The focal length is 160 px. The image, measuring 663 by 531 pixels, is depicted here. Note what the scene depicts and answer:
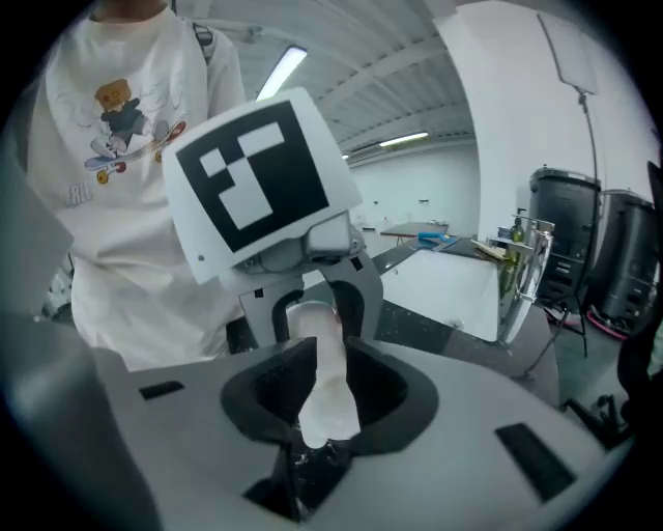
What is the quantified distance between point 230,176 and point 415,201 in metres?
5.057

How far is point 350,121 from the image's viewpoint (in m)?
2.875

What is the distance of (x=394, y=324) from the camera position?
24.7 centimetres

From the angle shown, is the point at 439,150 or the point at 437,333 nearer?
the point at 437,333

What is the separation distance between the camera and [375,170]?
15.041 ft

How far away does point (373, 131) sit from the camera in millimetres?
3097

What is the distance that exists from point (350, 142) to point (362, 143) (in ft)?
1.067

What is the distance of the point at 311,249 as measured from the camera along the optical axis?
0.306 feet

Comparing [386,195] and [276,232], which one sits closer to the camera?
[276,232]

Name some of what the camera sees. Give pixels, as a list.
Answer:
- chrome tap [522,271]

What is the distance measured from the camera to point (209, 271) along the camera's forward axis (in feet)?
0.255

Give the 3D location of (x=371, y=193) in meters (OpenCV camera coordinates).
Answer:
(1.384, -2.314, 4.932)

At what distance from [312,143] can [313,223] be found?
4.3cm

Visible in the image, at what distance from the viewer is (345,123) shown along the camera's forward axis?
298.8 cm

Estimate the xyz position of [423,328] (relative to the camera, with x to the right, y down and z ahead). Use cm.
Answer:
(15.4, 11.0, 22.5)

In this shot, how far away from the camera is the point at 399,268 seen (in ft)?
1.519

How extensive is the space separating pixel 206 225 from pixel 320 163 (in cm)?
6.8

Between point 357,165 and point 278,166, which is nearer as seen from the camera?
point 278,166
